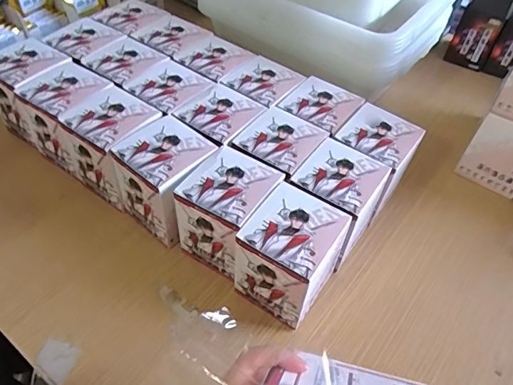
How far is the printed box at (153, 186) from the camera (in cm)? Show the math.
Opposite edges: (178, 120), (136, 219)
Physical size ≈ 12.5 cm
Size in the image = sqrt((178 - 136)^2 + (219 - 120)^2) = 108 px
Focal length ≈ 430 px
Depth = focal length * physical size / size in the image = 430 * 12.5 / 108 = 49.8 cm
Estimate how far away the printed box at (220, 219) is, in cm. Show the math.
Opposite edges: (244, 154), (192, 255)
Physical size ≈ 12.5 cm
Size in the image = sqrt((244 - 192)^2 + (255 - 154)^2) = 114 px
Depth = focal length * physical size / size in the image = 430 * 12.5 / 114 = 47.1 cm
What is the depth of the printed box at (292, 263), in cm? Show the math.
Opposite edges: (318, 198), (252, 302)
Physical size ≈ 12.7 cm
Size in the image = sqrt((318 - 252)^2 + (302 - 198)^2) = 123 px
Depth = focal length * physical size / size in the image = 430 * 12.7 / 123 = 44.4 cm
